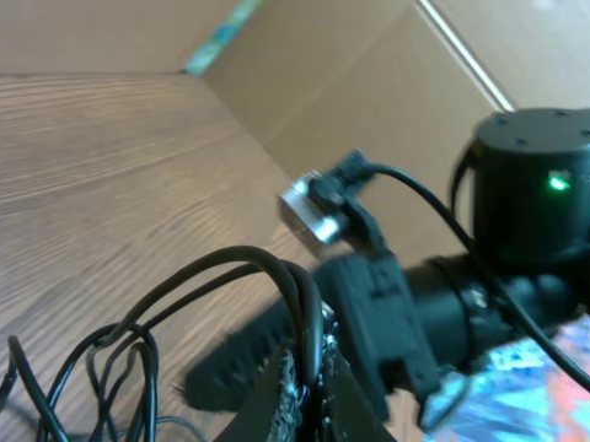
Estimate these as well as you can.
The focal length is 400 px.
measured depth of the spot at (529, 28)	688 mm
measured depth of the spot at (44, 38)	500 mm
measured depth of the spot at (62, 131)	508 mm
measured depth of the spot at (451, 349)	191 mm
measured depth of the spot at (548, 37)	683 mm
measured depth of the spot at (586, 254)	193 mm
